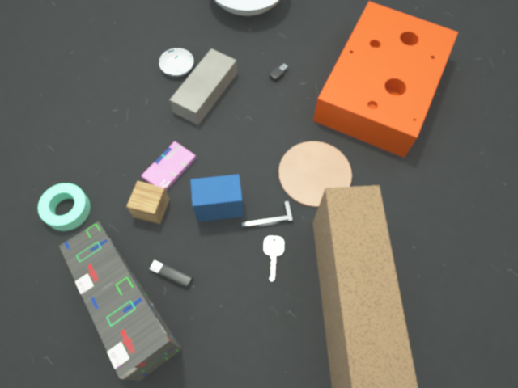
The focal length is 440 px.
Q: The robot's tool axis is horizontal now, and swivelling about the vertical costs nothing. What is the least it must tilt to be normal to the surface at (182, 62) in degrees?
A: 90 degrees
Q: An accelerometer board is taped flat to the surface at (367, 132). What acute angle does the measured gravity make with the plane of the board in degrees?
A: 0 degrees
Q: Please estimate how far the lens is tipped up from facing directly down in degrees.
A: 25 degrees
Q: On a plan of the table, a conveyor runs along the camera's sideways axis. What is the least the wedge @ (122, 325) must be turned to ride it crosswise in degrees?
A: 39 degrees
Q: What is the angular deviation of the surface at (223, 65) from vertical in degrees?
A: 90 degrees
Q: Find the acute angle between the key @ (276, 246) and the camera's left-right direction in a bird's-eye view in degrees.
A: 86 degrees
